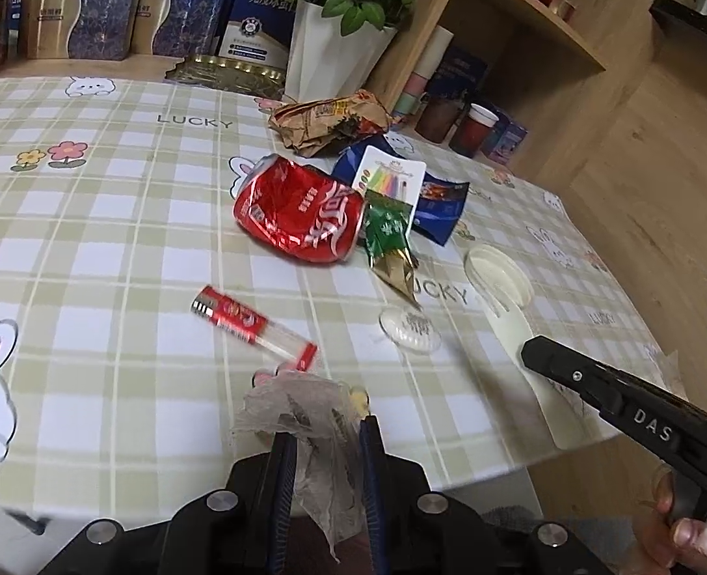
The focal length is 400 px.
### Has pixel column 567, row 120 got more than 40 inches of space between it and the camera?
no

### Is pixel column 90, row 461 farther from the camera than pixel column 261, row 138, or is it the other way around?
pixel column 261, row 138

### quick check: pixel column 82, row 48 or pixel column 477, row 137 closer to cam?
pixel column 82, row 48

### What's farther from the viewpoint: pixel column 382, row 392 or pixel column 144, row 19?
pixel column 144, row 19

### What's the length of the vector from pixel column 90, row 461 to pixel column 382, row 392? Round it. Write numbers in words.
seven inches

